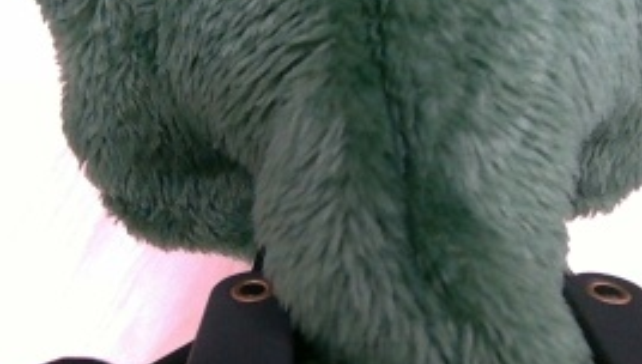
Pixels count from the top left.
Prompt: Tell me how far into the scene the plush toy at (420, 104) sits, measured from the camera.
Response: 6.7 cm.

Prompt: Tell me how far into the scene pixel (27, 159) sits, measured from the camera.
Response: 23.2 cm.

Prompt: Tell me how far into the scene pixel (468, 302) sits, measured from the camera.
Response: 6.4 cm.

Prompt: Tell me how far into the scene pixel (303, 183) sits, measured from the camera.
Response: 7.2 cm.

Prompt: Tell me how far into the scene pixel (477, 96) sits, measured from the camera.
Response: 6.6 cm.

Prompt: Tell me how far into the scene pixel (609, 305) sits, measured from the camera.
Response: 7.2 cm.

